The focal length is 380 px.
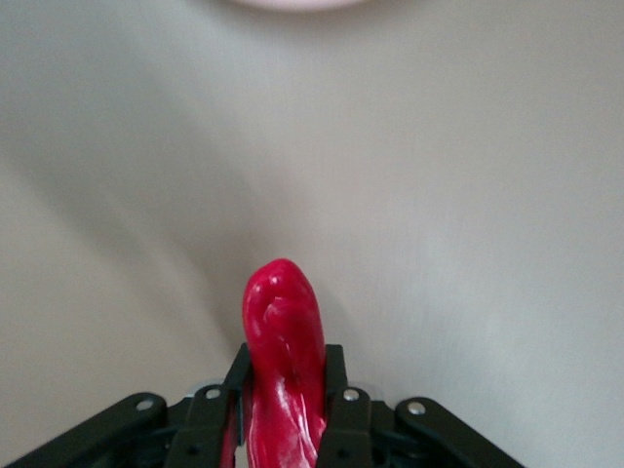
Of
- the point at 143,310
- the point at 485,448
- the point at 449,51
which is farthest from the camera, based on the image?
the point at 143,310

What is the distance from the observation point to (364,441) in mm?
90

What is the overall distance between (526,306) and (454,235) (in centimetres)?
6.4

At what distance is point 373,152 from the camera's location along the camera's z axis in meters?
0.205

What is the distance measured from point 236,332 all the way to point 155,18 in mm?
174

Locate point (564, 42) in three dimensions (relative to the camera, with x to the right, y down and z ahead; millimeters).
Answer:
(130, -102, 196)

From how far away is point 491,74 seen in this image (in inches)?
7.81

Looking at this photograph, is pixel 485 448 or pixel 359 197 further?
pixel 359 197

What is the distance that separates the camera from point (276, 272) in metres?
0.135

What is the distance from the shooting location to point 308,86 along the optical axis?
0.197 metres

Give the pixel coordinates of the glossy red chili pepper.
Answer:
(283, 362)

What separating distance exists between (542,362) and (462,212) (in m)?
0.111

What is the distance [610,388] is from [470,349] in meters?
0.097

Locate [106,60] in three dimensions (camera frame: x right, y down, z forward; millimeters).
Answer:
(-107, -91, 192)

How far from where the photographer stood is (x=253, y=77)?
0.195 meters

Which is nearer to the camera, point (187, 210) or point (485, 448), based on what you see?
point (485, 448)

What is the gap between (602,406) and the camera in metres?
0.241

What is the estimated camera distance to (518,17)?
19.3 centimetres
